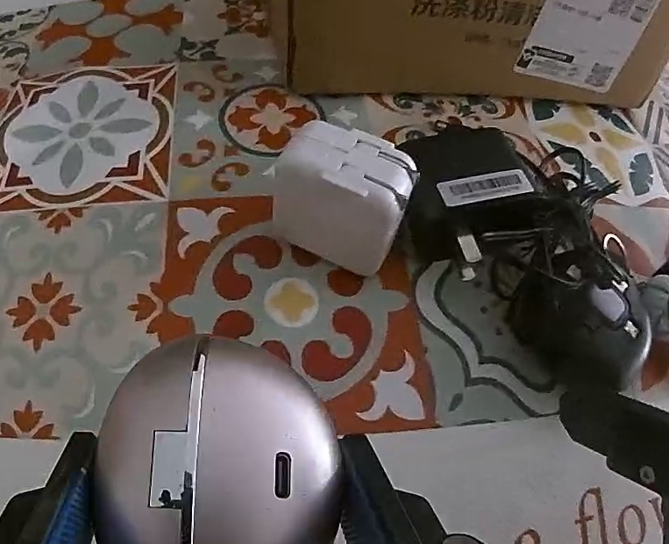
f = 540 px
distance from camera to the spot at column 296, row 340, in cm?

About 19cm

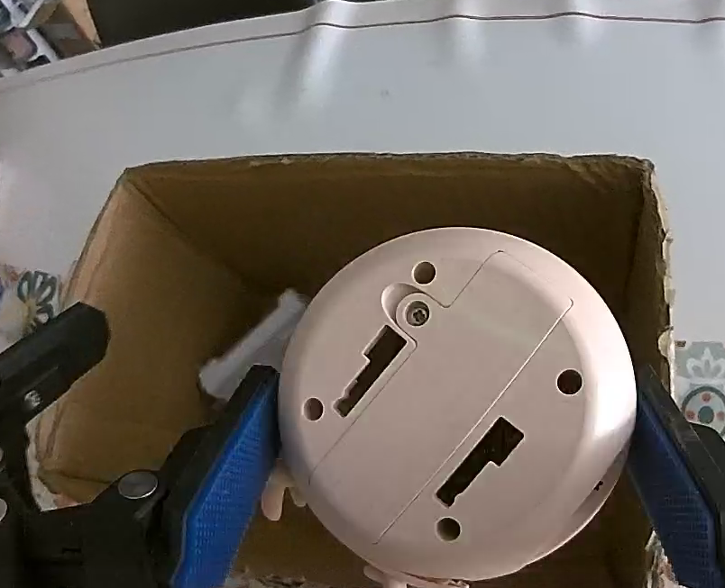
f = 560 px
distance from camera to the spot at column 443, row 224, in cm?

About 22cm

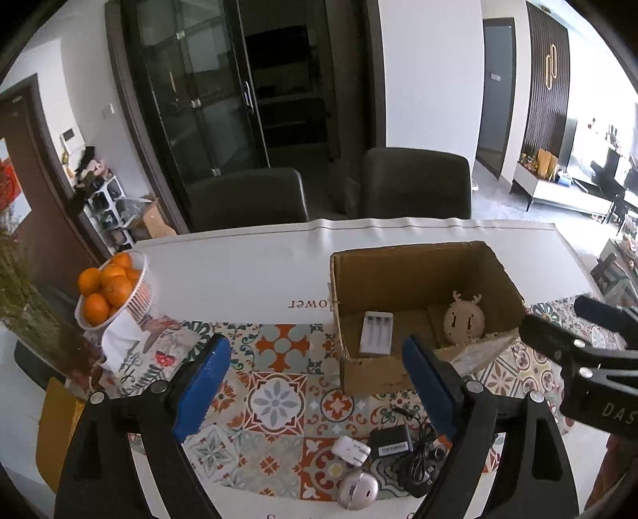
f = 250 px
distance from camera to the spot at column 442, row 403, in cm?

About 7cm

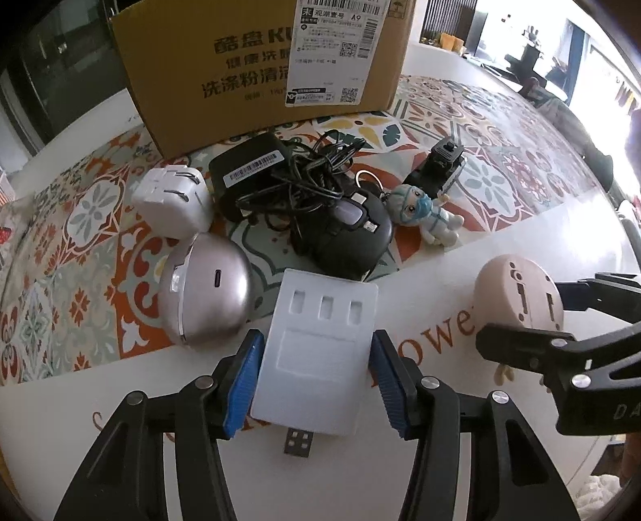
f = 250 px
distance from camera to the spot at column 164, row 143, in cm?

About 16cm

